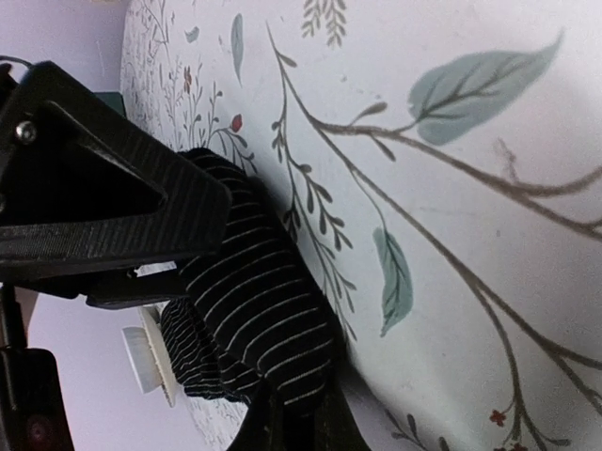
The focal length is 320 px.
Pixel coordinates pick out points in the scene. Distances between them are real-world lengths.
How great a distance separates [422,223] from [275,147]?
0.06 metres

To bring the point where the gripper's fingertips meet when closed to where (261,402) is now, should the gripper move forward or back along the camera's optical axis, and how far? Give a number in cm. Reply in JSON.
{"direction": "back", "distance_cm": 2.2}

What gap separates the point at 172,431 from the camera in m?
0.49

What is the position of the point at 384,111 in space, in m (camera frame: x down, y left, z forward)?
(-0.024, -0.019, 0.066)

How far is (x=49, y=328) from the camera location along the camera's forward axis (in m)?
0.51

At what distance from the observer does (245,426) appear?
6.2 centimetres

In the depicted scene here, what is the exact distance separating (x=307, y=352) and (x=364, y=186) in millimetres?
47

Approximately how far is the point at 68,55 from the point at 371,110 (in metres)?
0.74

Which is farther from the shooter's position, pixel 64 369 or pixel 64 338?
pixel 64 338

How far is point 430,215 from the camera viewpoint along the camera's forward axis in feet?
0.20

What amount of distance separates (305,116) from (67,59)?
721 mm

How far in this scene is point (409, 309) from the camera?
70mm

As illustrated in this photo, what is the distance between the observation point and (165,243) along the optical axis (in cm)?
6.4

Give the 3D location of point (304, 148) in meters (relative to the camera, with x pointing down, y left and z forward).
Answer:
(-0.021, -0.002, 0.092)

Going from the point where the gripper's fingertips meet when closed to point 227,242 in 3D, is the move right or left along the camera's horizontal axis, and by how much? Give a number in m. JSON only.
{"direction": "left", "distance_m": 0.021}

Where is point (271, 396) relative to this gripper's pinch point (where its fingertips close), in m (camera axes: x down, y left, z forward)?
(-0.006, 0.007, -0.019)

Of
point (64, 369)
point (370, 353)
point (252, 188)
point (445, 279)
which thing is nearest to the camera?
point (445, 279)

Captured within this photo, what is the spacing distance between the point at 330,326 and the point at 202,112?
0.13m

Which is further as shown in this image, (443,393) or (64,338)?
(64,338)

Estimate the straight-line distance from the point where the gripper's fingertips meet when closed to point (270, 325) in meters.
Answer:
0.03

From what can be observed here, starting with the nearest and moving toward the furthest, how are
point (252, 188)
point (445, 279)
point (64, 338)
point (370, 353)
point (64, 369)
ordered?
point (445, 279) < point (370, 353) < point (252, 188) < point (64, 369) < point (64, 338)

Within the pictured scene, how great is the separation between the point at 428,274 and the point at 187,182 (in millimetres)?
56

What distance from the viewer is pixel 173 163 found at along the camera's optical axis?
0.07m

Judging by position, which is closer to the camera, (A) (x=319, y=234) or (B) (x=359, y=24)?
(B) (x=359, y=24)

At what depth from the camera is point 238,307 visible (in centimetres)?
8.6

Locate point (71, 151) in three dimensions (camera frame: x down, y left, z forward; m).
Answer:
(-0.019, 0.064, 0.073)

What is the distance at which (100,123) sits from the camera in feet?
0.22
